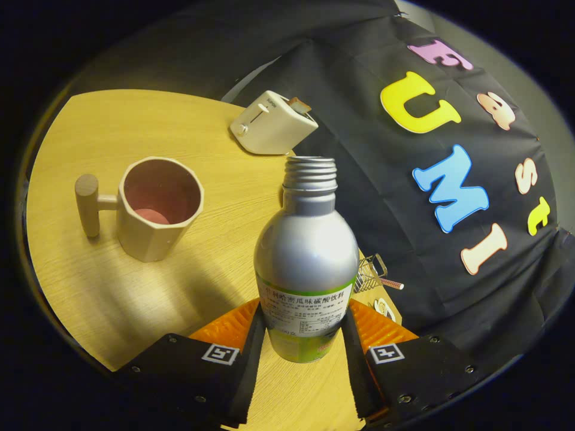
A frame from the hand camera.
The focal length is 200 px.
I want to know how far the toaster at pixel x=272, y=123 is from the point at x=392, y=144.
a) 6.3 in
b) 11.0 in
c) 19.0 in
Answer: c
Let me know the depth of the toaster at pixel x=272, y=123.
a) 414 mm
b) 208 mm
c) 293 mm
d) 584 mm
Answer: a
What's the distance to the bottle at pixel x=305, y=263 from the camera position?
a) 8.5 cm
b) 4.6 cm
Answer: a
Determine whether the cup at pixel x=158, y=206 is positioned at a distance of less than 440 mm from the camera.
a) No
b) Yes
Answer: b
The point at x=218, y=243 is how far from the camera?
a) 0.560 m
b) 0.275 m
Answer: b
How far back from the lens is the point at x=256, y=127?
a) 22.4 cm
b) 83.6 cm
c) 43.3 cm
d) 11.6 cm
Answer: c
